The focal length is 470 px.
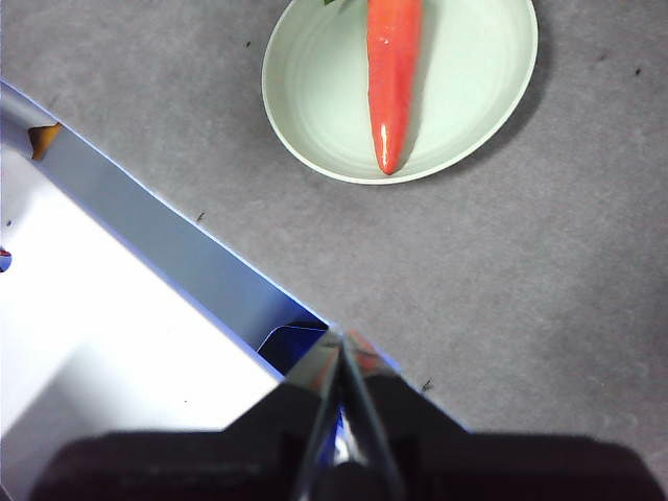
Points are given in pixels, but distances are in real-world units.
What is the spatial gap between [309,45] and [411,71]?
3.99 inches

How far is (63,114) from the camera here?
1.483 ft

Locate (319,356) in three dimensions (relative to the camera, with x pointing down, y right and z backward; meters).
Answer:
(0.025, -0.005, -0.110)

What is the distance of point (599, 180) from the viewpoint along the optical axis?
298 mm

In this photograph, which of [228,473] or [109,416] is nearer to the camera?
[228,473]

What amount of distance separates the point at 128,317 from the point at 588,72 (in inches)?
15.24

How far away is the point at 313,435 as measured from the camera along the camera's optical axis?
8.4 centimetres

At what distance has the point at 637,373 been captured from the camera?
268mm

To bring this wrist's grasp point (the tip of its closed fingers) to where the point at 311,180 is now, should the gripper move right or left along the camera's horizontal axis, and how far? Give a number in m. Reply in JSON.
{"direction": "left", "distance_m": 0.024}

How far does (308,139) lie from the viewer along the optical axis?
36.3cm

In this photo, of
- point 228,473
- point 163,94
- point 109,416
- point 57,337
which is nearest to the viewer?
point 228,473

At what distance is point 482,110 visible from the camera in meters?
0.325

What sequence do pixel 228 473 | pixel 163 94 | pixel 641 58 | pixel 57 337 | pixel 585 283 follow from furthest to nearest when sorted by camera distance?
pixel 163 94 → pixel 57 337 → pixel 641 58 → pixel 585 283 → pixel 228 473

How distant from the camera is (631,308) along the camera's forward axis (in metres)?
0.276

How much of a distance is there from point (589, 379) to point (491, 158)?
0.152 m

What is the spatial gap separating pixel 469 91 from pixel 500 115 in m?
0.039

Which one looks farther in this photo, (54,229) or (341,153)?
(54,229)

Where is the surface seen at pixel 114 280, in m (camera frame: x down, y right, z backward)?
(0.026, -0.192, -0.398)

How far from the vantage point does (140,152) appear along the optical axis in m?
0.413

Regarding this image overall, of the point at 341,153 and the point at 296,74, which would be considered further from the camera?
the point at 296,74

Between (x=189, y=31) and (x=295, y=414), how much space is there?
1.431 ft

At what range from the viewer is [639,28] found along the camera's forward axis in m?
0.314

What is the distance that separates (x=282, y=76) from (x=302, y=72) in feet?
0.060

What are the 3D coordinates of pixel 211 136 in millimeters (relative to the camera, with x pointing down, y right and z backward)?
(-95, -110, -397)

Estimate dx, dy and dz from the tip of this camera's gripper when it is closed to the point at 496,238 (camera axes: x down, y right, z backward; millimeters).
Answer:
(-33, 101, -175)

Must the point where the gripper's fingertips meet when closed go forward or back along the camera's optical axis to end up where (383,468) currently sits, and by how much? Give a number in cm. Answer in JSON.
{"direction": "back", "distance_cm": 5.6}

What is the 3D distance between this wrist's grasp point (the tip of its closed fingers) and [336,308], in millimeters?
196
